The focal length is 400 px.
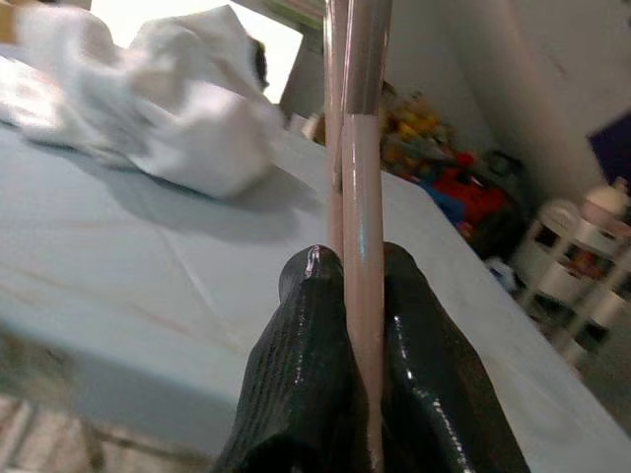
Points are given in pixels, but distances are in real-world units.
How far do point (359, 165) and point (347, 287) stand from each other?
21 millimetres

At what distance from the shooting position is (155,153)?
315mm

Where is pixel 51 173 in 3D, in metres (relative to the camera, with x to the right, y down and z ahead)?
(-0.181, -0.040, 0.274)

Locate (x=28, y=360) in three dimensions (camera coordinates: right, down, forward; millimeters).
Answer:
(-110, 49, 154)

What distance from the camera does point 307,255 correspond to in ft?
0.273

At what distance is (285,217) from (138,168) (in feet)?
0.435

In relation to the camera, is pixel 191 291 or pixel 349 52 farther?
pixel 191 291

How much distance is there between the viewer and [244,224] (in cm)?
32.6

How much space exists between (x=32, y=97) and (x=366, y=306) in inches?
13.96

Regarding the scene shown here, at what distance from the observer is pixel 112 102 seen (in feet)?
0.977

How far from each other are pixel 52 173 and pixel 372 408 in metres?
0.294

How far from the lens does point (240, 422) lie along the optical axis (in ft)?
0.184

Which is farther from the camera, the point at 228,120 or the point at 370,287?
the point at 228,120

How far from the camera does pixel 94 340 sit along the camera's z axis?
0.546 feet

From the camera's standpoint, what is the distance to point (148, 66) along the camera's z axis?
300mm

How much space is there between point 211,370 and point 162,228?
12.5 centimetres

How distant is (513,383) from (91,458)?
918 millimetres

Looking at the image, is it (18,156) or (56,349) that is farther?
(18,156)

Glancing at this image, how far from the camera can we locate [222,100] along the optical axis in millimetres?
314

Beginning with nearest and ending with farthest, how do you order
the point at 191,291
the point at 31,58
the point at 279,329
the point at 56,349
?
the point at 279,329 < the point at 56,349 < the point at 191,291 < the point at 31,58

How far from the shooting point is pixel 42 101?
12.16 inches

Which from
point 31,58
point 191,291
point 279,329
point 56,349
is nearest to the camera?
point 279,329

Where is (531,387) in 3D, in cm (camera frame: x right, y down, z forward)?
(15.8, 11.4, 29.3)
